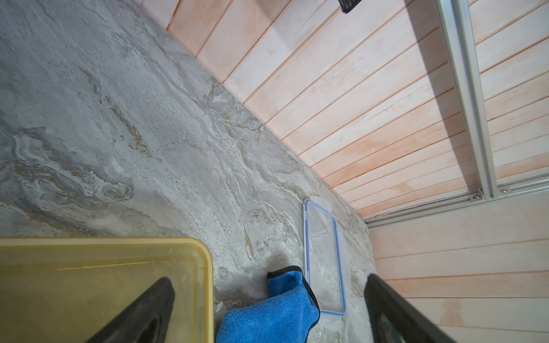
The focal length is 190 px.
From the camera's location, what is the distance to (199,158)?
0.31m

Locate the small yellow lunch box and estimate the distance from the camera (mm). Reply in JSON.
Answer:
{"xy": [103, 281], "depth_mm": 183}

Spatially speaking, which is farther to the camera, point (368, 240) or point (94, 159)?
point (368, 240)

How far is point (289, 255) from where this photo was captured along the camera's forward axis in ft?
1.25

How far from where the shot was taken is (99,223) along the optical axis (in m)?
0.20

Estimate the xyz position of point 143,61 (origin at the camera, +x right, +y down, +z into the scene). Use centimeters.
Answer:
(-19.4, -16.4, 29.5)

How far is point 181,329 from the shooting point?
21.4cm

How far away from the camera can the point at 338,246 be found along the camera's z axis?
53.3 cm

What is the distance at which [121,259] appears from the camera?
197 mm

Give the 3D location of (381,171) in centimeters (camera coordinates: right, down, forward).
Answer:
(36.2, -1.2, 62.3)

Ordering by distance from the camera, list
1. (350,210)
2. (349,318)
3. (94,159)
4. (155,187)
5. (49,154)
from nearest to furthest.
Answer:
(49,154), (94,159), (155,187), (349,318), (350,210)

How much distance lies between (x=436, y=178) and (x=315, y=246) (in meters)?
0.48

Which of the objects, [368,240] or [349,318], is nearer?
[349,318]

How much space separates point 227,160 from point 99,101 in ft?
0.60

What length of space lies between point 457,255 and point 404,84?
1.809ft

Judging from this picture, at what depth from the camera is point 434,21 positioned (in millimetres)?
343

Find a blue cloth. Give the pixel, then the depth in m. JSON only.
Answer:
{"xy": [267, 318], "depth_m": 0.243}

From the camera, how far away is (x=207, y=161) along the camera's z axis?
1.043 feet

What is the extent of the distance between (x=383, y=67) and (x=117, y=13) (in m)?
0.48
